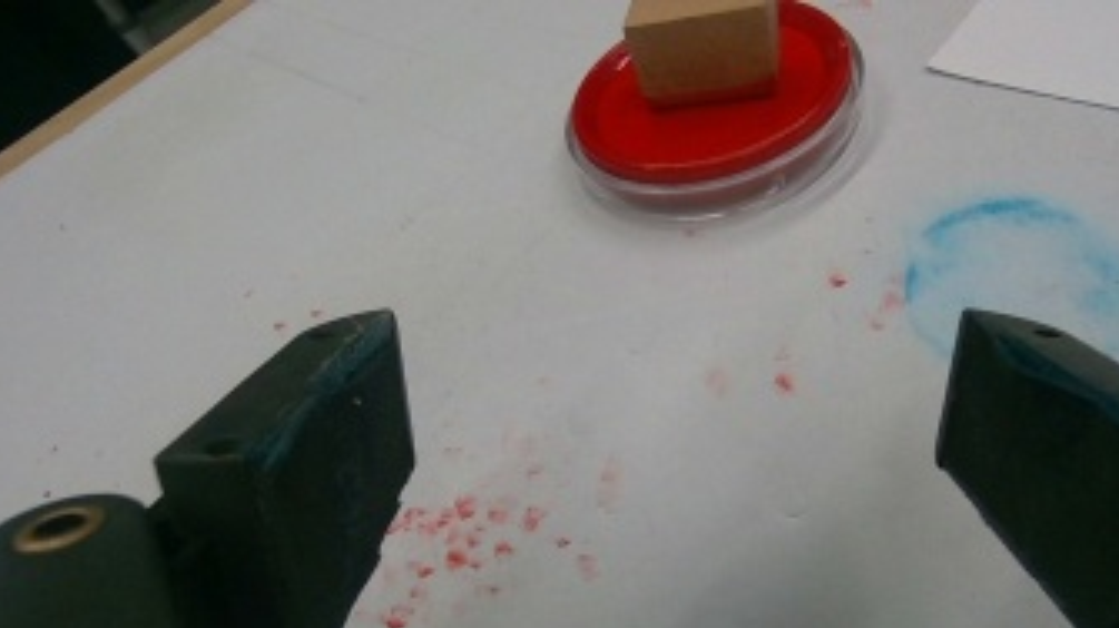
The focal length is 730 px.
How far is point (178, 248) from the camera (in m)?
0.248
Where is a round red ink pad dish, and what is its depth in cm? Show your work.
Position in the image: (689, 162)
Edge pixels: (575, 156), (859, 81)
Size in the image = √((859 - 575)² + (156 - 81)²) = 294 px
Physical size ≈ 7.4 cm
Distance = focal length × physical size / size in the image = 730 × 7.4 / 294 = 18.4 cm
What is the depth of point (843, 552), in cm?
12.8
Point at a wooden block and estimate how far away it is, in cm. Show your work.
Position in the image: (703, 41)
Edge pixels: (632, 53), (776, 53)
Size in the image = 776 - 632 = 144 px
Physical size ≈ 3.5 cm
Distance = focal length × physical size / size in the image = 730 × 3.5 / 144 = 17.7 cm
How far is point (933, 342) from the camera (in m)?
0.147
